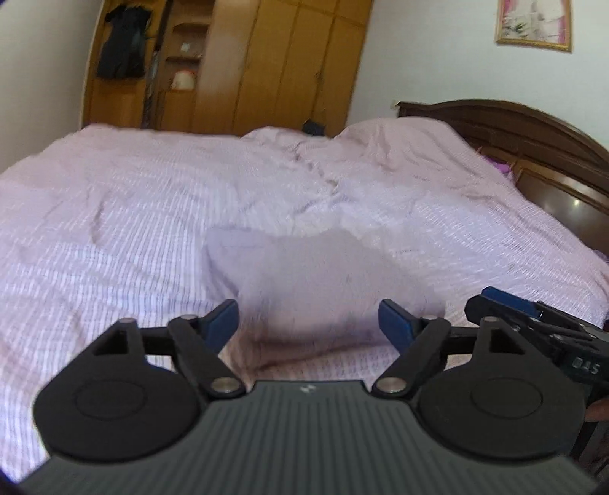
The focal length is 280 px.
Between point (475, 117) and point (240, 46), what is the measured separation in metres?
2.486

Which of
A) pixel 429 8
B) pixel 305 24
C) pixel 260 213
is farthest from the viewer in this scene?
pixel 305 24

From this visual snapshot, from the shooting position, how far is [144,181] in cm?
57.1

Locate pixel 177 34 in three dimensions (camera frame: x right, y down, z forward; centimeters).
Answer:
(-172.7, -263.7, 265.4)

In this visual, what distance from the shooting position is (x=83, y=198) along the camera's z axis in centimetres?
41.3

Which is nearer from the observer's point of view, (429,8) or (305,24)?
(429,8)

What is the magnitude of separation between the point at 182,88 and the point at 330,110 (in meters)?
1.838

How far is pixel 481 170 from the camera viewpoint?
1306 millimetres

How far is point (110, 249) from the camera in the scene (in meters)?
0.288

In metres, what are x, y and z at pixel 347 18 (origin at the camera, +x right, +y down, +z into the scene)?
(0.470, -2.836, 2.828)

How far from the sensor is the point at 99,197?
0.435 meters

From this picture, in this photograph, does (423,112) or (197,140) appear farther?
(423,112)

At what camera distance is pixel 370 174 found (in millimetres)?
1087

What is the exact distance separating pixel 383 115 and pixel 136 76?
9.699 feet

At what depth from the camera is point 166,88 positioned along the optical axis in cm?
280.9

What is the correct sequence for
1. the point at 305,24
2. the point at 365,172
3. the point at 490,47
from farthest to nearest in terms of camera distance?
the point at 305,24 > the point at 490,47 > the point at 365,172

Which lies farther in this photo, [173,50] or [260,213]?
[173,50]

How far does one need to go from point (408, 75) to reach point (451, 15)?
0.845 m

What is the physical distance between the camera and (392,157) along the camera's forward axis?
4.849 feet

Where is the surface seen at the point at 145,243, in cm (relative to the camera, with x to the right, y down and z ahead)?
(-21.6, 0.7, 32.6)

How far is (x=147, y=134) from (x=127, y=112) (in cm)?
235.6

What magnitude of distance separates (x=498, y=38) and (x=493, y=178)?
50.79 inches

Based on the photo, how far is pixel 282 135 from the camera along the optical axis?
1.612 meters
